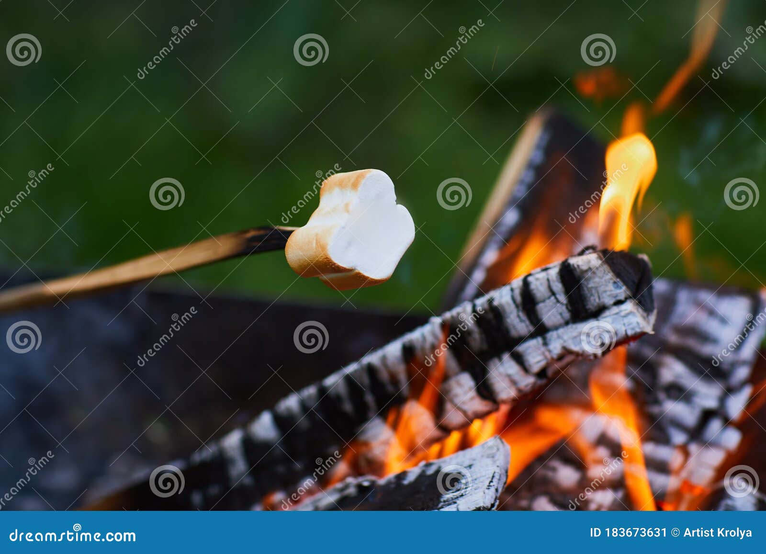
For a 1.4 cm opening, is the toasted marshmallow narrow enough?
no

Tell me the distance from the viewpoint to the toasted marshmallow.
33.5 cm

